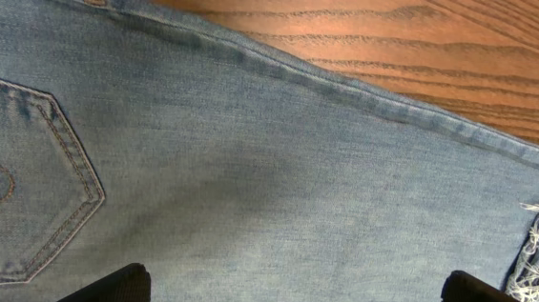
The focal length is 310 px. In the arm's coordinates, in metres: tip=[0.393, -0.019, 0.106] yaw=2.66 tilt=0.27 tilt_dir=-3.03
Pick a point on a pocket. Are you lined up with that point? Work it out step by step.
Pocket: pixel (48, 195)
Where the gripper would land: (258, 171)
Offset right in the image ~ -0.123 m
Offset up in the image ~ -0.008 m
Image right, in the arm's axes = (cos(yaw), sin(yaw)) = (cos(2.66), sin(2.66)) = (-0.886, 0.463)
Image up, in the arm's axes = (-sin(yaw), cos(yaw)) = (-0.463, -0.886)
Move = offset right * image right + offset up * image up = -0.123 * (-0.886, 0.463) + (-0.008) * (-0.463, -0.886) = (0.113, -0.050) m
Goal = tip + move = (0.393, -0.019) + (0.113, -0.050) = (0.506, -0.069) m
Length of the move = sqrt(0.113**2 + (-0.050)**2) = 0.124 m
Lined up (within 0.02 m)? 0.124 >= 0.02, so no
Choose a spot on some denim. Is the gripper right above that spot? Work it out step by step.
Denim: pixel (299, 191)
Where the gripper would land: (258, 171)
Offset right in the image ~ 0.028 m
Offset up in the image ~ -0.016 m
Image right, in the arm's axes = (cos(yaw), sin(yaw)) = (cos(2.66), sin(2.66)) = (-0.886, 0.463)
Image up, in the arm's axes = (-sin(yaw), cos(yaw)) = (-0.463, -0.886)
Move = offset right * image right + offset up * image up = 0.028 * (-0.886, 0.463) + (-0.016) * (-0.463, -0.886) = (-0.017, 0.027) m
Goal = tip + move = (0.393, -0.019) + (-0.017, 0.027) = (0.376, 0.008) m
Length of the move = sqrt((-0.017)**2 + 0.027**2) = 0.032 m
Lined up (within 0.02 m)? 0.032 >= 0.02, so no
